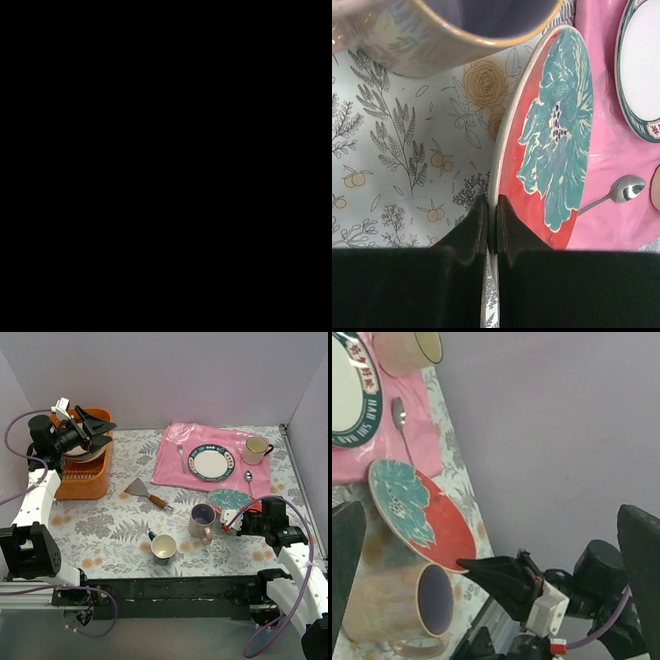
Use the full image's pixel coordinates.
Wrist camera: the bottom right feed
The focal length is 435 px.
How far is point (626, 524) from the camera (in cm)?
13.9
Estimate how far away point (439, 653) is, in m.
0.544
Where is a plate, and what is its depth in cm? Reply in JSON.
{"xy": [414, 510], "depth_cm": 66.7}
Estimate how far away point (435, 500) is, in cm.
72.4
